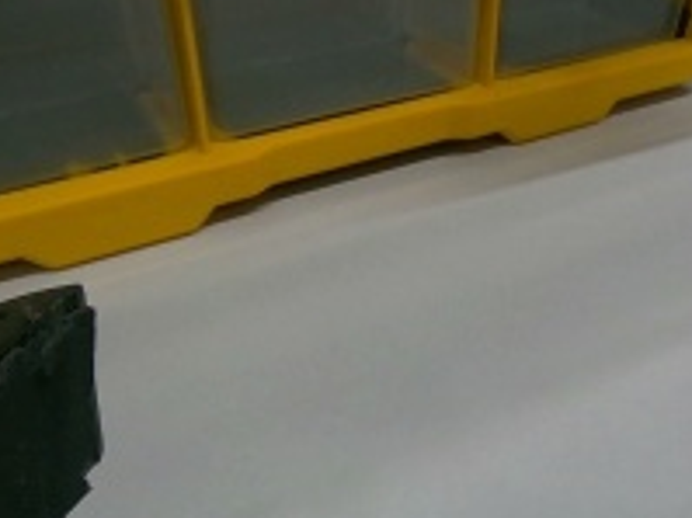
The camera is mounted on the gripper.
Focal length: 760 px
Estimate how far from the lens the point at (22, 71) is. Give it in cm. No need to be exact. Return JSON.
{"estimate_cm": 24}
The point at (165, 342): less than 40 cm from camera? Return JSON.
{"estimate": true}
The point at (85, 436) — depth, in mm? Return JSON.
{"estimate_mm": 92}
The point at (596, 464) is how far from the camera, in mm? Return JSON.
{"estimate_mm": 179}
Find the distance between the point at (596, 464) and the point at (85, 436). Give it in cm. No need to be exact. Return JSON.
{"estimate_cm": 13}
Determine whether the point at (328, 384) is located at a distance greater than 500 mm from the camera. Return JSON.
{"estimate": false}
